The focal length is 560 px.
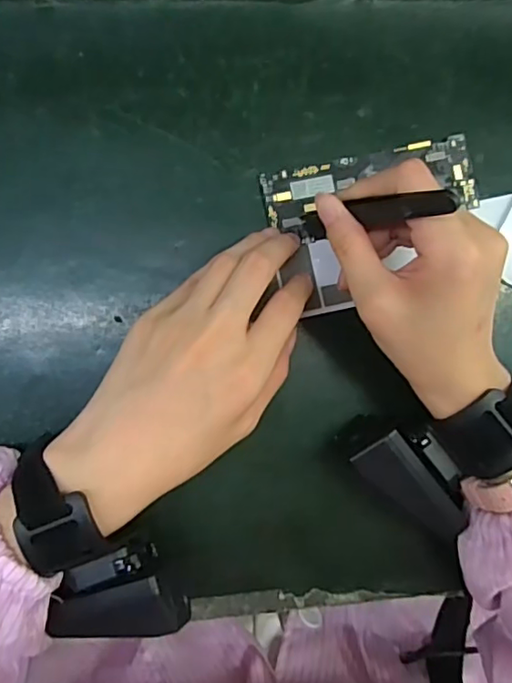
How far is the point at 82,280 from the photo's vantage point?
0.310 metres

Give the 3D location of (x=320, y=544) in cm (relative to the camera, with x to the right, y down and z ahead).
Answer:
(3.7, 11.7, 33.7)

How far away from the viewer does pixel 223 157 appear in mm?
315

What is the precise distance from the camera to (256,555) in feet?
1.084

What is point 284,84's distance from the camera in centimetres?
31.9

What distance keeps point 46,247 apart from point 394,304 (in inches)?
7.53

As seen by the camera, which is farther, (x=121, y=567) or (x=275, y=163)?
(x=275, y=163)

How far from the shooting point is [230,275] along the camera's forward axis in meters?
0.271

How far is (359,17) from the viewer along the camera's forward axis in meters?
0.320

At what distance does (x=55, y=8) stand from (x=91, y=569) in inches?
11.71

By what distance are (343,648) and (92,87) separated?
1.366ft

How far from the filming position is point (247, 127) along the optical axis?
1.038 feet

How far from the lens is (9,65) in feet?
0.980

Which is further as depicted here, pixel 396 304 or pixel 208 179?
pixel 208 179

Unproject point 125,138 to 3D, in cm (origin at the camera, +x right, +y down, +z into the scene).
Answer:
(-7.5, -11.6, 31.0)

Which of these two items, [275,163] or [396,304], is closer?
[396,304]

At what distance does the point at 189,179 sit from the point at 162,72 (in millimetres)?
63

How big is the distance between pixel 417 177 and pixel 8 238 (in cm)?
21.8

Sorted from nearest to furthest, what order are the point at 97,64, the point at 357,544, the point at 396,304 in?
the point at 396,304 → the point at 97,64 → the point at 357,544

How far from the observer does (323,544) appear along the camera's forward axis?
336 millimetres

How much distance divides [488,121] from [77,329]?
27.3cm

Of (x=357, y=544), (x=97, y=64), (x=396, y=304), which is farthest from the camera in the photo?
(x=357, y=544)

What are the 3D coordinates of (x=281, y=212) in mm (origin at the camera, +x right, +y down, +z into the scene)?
(15, -75, 319)
